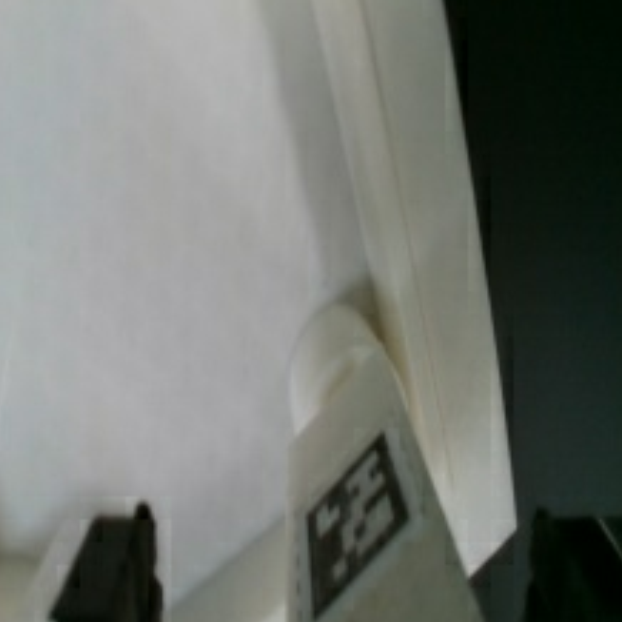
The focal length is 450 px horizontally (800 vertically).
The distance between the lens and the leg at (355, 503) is 93 mm.
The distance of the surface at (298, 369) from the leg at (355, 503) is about 59 mm.
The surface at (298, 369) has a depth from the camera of 149 mm.
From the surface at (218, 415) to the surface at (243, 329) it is 19 mm.
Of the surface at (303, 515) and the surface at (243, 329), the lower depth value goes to the surface at (303, 515).
